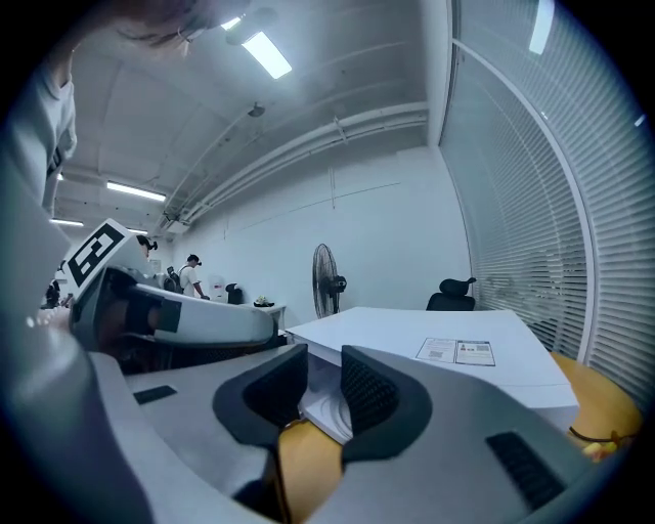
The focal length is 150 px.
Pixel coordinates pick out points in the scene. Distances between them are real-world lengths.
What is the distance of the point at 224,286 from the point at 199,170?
2.48m

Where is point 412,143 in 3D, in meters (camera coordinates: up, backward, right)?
(1.598, -1.560, 1.117)

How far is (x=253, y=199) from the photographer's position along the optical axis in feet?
8.39

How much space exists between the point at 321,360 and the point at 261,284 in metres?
2.23

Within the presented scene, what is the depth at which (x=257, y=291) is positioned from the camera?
2383 mm

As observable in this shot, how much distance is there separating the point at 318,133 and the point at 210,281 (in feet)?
10.17

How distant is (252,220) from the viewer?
2.52m

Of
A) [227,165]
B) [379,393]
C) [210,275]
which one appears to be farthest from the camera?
[210,275]

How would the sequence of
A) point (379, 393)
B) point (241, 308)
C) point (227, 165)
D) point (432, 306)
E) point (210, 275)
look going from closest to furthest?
point (379, 393)
point (241, 308)
point (432, 306)
point (227, 165)
point (210, 275)

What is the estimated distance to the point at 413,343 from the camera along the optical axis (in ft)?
0.64

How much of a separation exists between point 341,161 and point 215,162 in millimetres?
2416

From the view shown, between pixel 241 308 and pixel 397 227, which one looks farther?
pixel 397 227

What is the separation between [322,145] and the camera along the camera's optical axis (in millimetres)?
1655

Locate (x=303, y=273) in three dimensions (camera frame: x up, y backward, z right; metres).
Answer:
(-0.111, -2.053, -0.325)

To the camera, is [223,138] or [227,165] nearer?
[223,138]

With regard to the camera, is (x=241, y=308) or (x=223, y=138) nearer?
(x=241, y=308)

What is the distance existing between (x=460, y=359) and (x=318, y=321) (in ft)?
0.99

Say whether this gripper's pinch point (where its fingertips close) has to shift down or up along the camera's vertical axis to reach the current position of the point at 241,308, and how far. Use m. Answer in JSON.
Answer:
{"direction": "up", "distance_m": 0.025}

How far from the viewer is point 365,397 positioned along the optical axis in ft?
0.23

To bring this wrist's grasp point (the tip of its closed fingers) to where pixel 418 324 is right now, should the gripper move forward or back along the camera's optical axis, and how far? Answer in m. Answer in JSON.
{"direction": "forward", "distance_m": 0.161}

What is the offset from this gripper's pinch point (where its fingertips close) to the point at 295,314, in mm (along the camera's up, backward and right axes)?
(-638, -1983, -448)

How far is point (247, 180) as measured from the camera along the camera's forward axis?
2.08 meters

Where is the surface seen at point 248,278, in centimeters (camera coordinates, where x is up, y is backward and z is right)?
(-22.9, -247.9, -136.5)

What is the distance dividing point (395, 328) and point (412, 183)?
6.125 ft

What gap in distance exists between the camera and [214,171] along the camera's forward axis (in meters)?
2.36

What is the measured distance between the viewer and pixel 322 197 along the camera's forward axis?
200.9cm

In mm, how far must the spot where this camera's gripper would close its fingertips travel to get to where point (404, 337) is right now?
190
